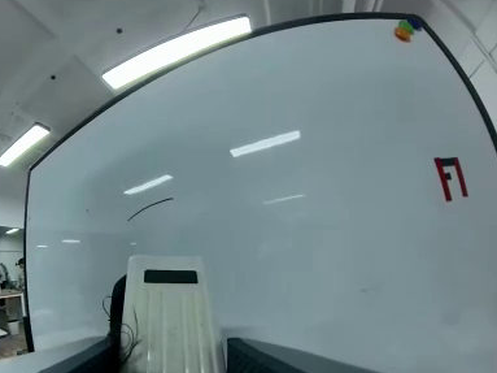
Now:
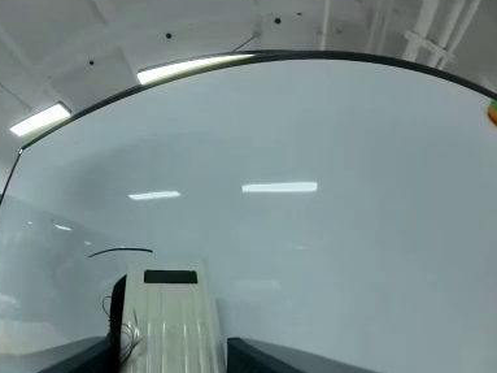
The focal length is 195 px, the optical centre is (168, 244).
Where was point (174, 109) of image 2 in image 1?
[157, 106]
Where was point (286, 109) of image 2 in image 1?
[231, 87]
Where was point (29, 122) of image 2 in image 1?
[12, 151]
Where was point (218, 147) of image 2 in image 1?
[194, 125]
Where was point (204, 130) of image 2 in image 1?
[182, 116]
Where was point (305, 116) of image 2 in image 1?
[245, 88]
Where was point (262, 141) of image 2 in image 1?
[221, 113]
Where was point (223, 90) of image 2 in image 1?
[187, 84]
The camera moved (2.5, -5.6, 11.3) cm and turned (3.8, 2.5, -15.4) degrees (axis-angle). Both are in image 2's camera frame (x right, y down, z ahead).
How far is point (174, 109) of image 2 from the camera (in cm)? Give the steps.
Same point in image 1: (157, 106)
Lens distortion: too large to triangulate
Estimated depth ≈ 25.0 cm
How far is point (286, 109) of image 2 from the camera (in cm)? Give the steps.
Same point in image 1: (231, 87)
Lens distortion: too large to triangulate
Estimated depth ≈ 17.3 cm
